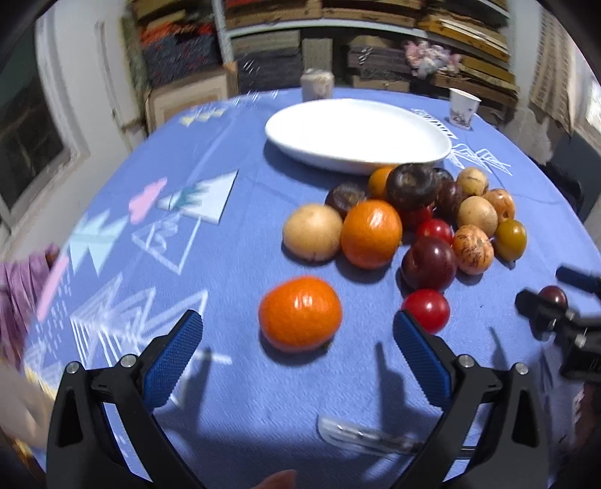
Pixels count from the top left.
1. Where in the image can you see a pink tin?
I can't spot any pink tin.
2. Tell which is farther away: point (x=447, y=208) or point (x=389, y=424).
point (x=447, y=208)
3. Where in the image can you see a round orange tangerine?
(x=299, y=313)
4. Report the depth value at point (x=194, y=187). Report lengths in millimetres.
~261 mm
